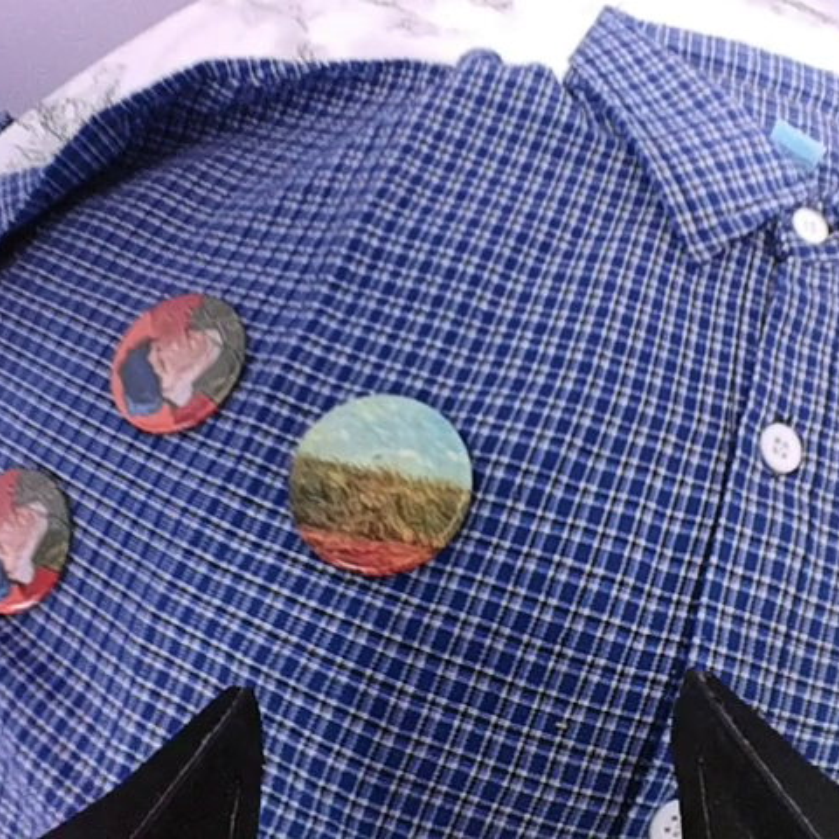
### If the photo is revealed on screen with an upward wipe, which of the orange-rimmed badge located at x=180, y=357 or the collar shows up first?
the orange-rimmed badge

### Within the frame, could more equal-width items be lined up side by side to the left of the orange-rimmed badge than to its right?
no

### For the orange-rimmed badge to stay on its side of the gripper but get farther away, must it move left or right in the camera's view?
left

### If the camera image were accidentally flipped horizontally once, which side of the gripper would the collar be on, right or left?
left

